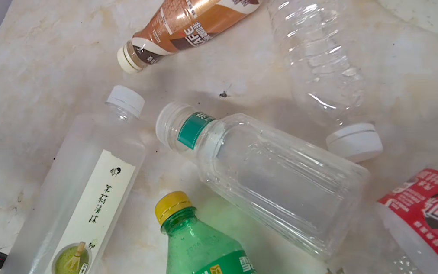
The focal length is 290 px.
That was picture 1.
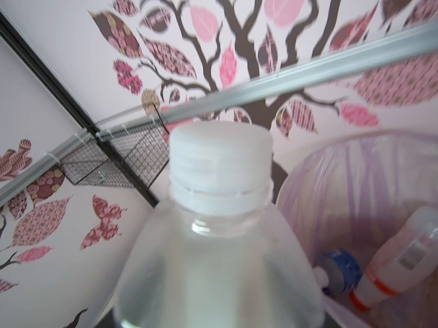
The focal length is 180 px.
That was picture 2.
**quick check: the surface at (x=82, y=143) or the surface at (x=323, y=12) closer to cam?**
The surface at (x=323, y=12)

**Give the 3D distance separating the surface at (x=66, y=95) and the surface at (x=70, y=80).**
68 mm

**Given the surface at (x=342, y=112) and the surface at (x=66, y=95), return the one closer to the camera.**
The surface at (x=342, y=112)

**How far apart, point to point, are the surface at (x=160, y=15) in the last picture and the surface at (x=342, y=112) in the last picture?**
379 mm

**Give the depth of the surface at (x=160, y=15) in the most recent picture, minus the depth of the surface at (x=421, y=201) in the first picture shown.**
170 mm

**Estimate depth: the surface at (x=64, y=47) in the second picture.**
464 mm

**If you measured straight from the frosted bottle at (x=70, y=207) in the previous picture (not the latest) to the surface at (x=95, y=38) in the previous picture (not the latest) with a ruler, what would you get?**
284 mm

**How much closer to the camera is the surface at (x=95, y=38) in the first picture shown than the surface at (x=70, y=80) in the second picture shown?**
138 mm

